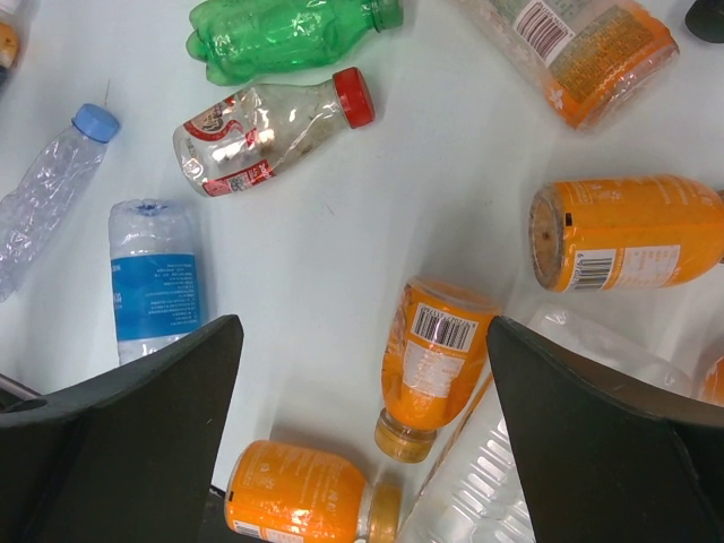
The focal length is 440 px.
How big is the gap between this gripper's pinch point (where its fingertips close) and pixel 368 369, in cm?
19.4

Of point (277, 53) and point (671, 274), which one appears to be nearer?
point (671, 274)

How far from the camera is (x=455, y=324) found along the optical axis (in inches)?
10.01

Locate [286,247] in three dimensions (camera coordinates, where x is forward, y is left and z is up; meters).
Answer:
(0.359, 0.065, 0.022)

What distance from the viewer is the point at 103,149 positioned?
427 millimetres

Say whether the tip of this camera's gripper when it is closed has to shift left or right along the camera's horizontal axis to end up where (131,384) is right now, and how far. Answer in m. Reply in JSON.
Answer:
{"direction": "left", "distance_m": 0.045}

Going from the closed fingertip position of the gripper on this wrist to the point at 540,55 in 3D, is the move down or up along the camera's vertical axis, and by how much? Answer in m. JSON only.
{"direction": "up", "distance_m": 0.141}

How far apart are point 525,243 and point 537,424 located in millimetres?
211

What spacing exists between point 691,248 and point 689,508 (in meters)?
0.201

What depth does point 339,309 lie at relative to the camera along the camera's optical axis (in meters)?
0.343

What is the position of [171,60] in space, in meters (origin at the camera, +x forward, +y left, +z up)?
(0.402, 0.180, 0.197)

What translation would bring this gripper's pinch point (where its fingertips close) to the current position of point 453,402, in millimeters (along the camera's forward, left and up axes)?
(119, -53, -61)

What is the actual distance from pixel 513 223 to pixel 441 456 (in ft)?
0.521

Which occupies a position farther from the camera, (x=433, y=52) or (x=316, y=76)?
(x=316, y=76)

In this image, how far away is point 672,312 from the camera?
0.883ft

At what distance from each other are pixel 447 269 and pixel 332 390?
0.426ft

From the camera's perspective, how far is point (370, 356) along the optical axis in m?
0.335

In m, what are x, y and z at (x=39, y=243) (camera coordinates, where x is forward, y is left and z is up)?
(0.457, 0.343, 0.032)

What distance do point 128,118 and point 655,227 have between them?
0.440 m

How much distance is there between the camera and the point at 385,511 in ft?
0.968

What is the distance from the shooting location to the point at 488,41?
308 mm

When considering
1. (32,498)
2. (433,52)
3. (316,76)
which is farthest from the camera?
(316,76)

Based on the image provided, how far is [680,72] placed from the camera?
26.9 cm

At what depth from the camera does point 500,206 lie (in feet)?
0.999

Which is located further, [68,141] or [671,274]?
[68,141]

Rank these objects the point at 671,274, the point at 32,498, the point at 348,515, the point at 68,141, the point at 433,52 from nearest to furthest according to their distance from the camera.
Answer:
the point at 32,498
the point at 671,274
the point at 348,515
the point at 433,52
the point at 68,141

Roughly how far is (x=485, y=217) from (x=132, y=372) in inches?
10.18
